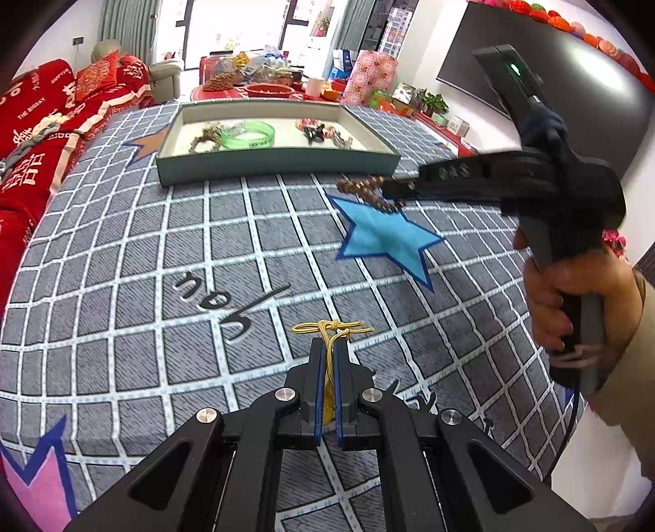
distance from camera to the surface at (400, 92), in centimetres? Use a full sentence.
The camera is separated from the surface at (400, 92) by 212.0 cm.
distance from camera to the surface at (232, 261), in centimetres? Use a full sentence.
The camera is separated from the surface at (232, 261) by 17.8 cm.
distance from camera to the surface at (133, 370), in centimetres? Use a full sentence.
The camera is separated from the surface at (133, 370) by 11.2 cm.
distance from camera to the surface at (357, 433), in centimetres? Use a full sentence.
The camera is separated from the surface at (357, 433) by 6.2 cm.
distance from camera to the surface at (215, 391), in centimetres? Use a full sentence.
The camera is separated from the surface at (215, 391) by 12.2 cm.
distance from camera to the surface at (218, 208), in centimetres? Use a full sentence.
The camera is separated from the surface at (218, 208) by 20.7 cm.
